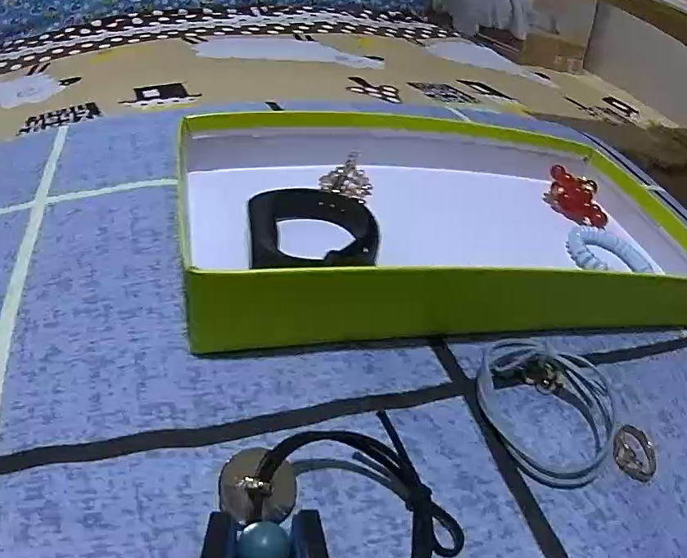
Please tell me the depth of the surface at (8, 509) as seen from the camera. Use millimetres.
104
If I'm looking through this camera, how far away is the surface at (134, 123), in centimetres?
33.2
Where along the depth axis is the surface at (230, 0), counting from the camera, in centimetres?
120.3
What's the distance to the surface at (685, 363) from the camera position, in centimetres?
20.3
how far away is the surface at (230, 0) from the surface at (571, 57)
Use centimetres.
93.3
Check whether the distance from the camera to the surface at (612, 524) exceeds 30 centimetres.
No.
